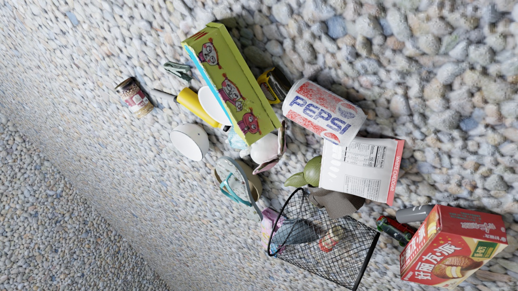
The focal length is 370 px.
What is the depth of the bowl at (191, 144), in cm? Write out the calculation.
Edges: (176, 126), (205, 154)
True size ≈ 11.1 cm
Apparent size = √((205 − 176)² + (154 − 126)²) = 40 px
Depth = focal length × true size / apparent size = 370 × 11.1 / 40 = 102.7 cm
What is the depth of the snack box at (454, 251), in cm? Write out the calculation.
Edges: (406, 245), (507, 245)
True size ≈ 19.9 cm
Apparent size = 507 − 406 = 101 px
Depth = focal length × true size / apparent size = 370 × 19.9 / 101 = 72.9 cm
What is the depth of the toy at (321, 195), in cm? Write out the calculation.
Edges: (307, 162), (357, 211)
True size ≈ 14.9 cm
Apparent size = √((357 − 307)² + (211 − 162)²) = 70 px
Depth = focal length × true size / apparent size = 370 × 14.9 / 70 = 78.8 cm
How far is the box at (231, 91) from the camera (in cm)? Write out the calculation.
Edges: (199, 31), (264, 136)
True size ≈ 23.7 cm
Apparent size = √((264 − 199)² + (136 − 31)²) = 123 px
Depth = focal length × true size / apparent size = 370 × 23.7 / 123 = 71.3 cm
